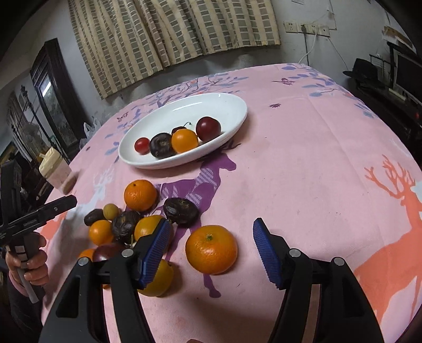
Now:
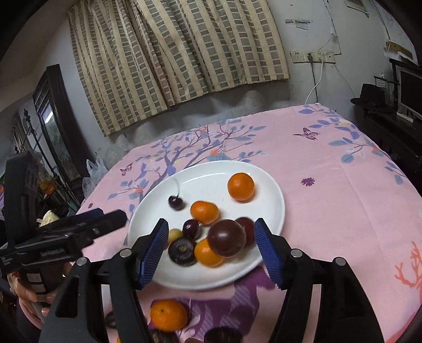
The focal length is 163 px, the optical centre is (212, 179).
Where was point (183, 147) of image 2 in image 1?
[174, 94]
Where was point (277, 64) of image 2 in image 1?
[268, 31]
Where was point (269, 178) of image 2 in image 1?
[238, 99]
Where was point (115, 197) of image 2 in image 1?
[111, 136]
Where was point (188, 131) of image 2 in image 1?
[180, 84]
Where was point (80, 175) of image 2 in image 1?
[77, 138]
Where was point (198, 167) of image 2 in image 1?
[183, 99]
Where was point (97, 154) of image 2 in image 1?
[94, 117]
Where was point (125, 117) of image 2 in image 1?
[122, 79]
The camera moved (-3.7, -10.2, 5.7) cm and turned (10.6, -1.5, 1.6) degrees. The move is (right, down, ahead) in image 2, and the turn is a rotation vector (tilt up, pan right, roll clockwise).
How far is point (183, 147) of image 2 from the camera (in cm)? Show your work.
Same point in image 1: (174, 94)
Lens distortion: too large to triangulate
Depth by eye ≈ 53.3 cm
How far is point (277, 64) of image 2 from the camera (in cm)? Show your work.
Same point in image 1: (268, 31)
Lens distortion: too large to triangulate
Depth by eye ≈ 67.0 cm
